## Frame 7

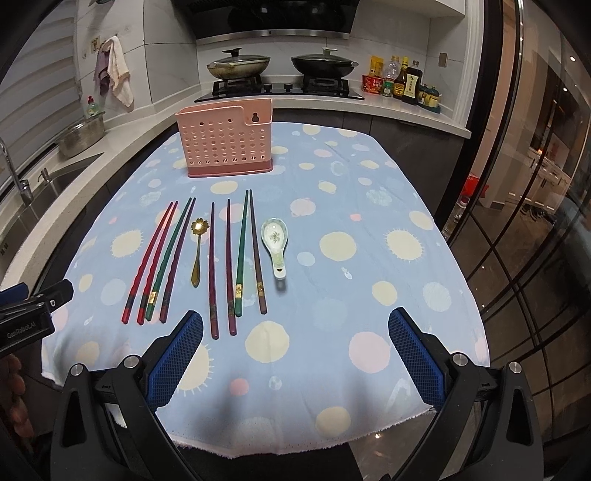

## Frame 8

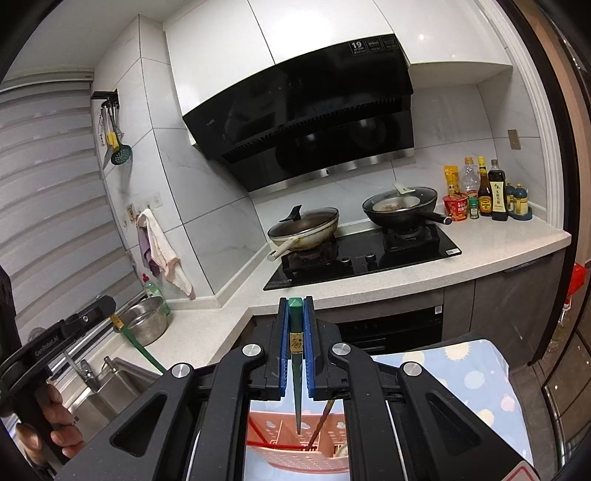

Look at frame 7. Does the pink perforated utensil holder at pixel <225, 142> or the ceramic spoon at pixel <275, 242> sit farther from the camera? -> the pink perforated utensil holder
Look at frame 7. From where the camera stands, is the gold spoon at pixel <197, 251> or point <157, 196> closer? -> the gold spoon at pixel <197, 251>
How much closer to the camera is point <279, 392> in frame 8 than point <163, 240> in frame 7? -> 246 mm
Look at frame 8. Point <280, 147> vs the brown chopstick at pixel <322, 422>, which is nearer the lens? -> the brown chopstick at pixel <322, 422>
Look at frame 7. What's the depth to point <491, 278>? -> 1154 mm
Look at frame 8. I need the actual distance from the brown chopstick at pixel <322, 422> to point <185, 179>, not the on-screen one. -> 893 mm
